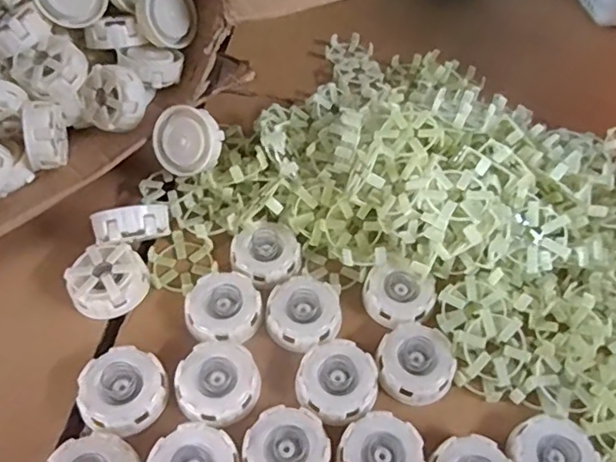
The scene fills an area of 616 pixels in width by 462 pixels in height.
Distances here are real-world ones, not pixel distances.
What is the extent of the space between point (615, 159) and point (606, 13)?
0.27 meters

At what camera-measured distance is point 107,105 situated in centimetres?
51.7

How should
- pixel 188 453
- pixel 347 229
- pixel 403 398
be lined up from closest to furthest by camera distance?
pixel 188 453, pixel 403 398, pixel 347 229

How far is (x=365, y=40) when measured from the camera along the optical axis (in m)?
0.70

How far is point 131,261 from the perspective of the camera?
459 mm

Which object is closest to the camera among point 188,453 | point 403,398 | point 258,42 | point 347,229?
point 188,453

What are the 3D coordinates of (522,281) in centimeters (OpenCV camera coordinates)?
(18.5, 4.4, 46.3)

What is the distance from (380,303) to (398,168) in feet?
0.39

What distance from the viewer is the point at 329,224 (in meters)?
0.47

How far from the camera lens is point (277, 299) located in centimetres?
45.0

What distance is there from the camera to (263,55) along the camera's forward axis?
68.6cm

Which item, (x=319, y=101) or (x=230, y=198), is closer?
(x=230, y=198)

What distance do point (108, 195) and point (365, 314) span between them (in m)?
0.27

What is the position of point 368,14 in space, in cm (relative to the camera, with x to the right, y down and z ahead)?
(8.1, -28.9, 72.8)

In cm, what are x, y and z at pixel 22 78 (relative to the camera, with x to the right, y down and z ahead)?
(-25.9, -13.9, 51.0)

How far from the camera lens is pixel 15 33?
19.49 inches

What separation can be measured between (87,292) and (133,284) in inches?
1.37

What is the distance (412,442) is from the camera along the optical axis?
381mm

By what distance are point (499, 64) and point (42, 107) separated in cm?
53.0

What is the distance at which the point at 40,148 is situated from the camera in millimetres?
491

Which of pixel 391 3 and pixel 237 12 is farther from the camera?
pixel 391 3

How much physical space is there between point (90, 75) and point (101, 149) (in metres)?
0.07

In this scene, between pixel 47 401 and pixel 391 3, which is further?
pixel 391 3
